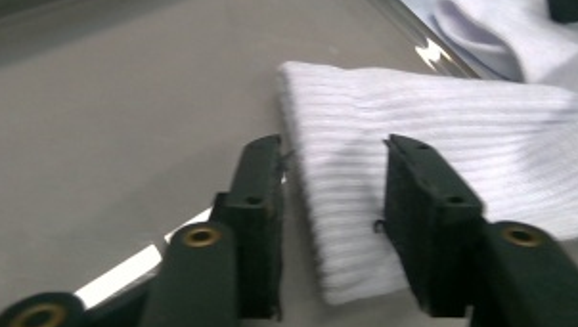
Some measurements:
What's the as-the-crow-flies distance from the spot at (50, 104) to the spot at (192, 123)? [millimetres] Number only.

40

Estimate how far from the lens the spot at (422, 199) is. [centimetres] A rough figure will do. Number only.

7

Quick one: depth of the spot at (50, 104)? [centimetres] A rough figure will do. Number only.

12

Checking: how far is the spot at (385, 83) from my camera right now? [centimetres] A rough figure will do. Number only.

12

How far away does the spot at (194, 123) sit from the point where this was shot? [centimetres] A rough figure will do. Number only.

12

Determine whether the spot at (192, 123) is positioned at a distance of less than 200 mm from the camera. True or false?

true

